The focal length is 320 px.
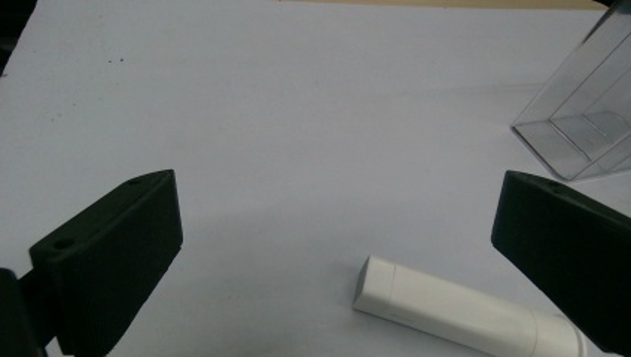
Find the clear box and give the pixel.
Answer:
(587, 112)

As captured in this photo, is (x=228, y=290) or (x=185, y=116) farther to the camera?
(x=185, y=116)

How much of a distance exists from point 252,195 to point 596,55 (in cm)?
22.4

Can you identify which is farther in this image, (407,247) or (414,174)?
(414,174)

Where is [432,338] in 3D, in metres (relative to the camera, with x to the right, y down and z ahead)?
(0.052, 0.072, 0.144)

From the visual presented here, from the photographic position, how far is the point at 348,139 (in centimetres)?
21.5

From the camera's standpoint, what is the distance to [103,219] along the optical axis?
6.4 cm

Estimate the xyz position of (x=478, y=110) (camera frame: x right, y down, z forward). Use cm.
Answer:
(13.2, -5.5, 26.1)

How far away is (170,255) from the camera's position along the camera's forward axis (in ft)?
0.276

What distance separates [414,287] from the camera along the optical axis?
135 millimetres

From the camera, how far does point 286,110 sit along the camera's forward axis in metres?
0.223

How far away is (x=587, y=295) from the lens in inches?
2.72

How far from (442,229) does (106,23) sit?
0.291 meters

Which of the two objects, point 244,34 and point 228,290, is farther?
point 244,34

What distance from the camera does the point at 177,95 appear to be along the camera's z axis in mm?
214

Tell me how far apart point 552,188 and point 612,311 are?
0.028 metres

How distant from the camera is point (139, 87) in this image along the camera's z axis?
214 mm

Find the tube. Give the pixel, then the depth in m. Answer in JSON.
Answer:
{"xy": [462, 308], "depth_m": 0.133}
